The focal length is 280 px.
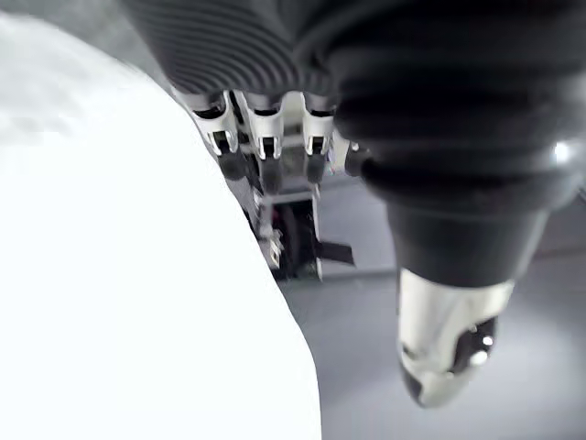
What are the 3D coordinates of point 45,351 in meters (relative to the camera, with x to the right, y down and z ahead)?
(-0.088, 0.042, 0.095)

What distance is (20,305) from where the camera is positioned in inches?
3.70

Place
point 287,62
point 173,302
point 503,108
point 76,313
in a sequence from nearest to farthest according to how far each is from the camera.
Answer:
1. point 503,108
2. point 287,62
3. point 76,313
4. point 173,302

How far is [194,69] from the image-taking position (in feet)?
0.279

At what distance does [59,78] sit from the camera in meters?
0.134

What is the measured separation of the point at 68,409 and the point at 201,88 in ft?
0.387

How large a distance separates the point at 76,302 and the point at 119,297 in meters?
0.015

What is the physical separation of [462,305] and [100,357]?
0.127 m

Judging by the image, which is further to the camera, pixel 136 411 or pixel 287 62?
pixel 136 411

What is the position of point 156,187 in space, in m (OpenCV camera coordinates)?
(-0.079, -0.022, 0.150)

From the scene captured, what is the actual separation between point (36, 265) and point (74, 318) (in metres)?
0.024

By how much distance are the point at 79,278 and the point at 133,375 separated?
0.045 meters

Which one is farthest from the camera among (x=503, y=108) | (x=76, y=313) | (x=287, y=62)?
(x=76, y=313)

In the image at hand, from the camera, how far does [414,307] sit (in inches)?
3.04

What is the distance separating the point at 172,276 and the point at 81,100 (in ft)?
0.320

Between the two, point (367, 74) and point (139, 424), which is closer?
point (367, 74)

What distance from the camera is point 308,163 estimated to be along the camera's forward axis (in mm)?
172

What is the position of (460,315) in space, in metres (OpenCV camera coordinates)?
(0.040, 0.022, 0.070)

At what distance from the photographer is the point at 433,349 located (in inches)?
3.09

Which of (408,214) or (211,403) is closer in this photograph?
(408,214)

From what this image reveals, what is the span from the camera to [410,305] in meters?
0.078

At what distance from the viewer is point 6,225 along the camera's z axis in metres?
0.099

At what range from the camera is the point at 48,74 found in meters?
0.132
